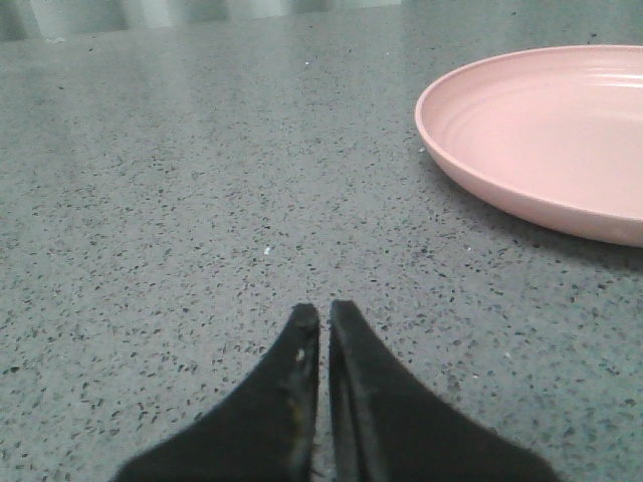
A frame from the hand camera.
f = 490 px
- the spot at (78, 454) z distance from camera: 151 mm.
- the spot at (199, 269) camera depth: 219 mm.
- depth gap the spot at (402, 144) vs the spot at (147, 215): 42 mm.
